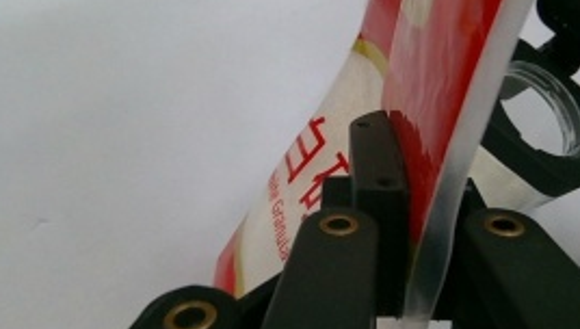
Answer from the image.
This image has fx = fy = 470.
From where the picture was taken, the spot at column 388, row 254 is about 8.2 cm away.
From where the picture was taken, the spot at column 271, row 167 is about 25.8 cm away.
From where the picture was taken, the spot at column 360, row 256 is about 6.8 cm away.
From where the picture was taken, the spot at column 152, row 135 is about 24.6 cm away.
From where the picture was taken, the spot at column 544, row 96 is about 24.8 cm away.
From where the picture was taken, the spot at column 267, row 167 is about 25.8 cm away.
